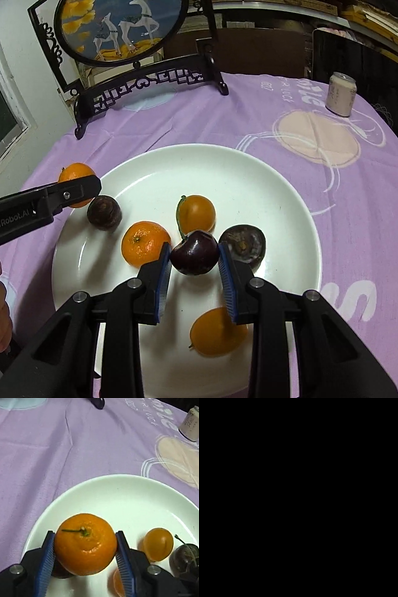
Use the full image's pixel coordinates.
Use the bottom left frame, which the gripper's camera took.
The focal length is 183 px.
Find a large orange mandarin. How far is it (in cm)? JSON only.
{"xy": [85, 543], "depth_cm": 9.7}
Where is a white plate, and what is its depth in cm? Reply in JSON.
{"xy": [143, 490], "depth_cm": 23.0}
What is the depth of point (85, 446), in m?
0.295
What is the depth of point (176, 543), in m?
0.213
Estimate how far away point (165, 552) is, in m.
0.175
